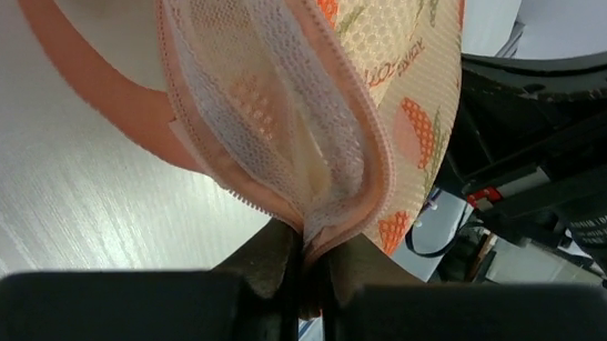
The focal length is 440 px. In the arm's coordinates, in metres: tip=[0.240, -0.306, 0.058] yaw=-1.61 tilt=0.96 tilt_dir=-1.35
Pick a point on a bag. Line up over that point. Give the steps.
Bag: at (345, 129)
Going straight down, the gripper lands at: (208, 143)
Error right in the picture ≈ -0.022 m (measured in the arm's xy plane; from this camera angle, the point appears right of the landing spot)
Error up in the picture ≈ 0.053 m
Picture right, in the arm's axes = (cos(yaw), sin(yaw)) = (cos(-1.61), sin(-1.61)) = (-0.039, -0.999)
Picture up, in the arm's axes = (-sin(yaw), cos(yaw)) = (0.999, -0.039)
Move = error right · picture right + error up · picture up = -0.022 · (-0.039, -0.999) + 0.053 · (0.999, -0.039) = (0.054, 0.020) m
Target = tip + move = (0.240, -0.306) + (0.054, 0.020) = (0.294, -0.286) m
Length of the move = √(0.054² + 0.020²) = 0.058 m
Lined up already (within 0.02 m)? 0.058 ≥ 0.02, so no
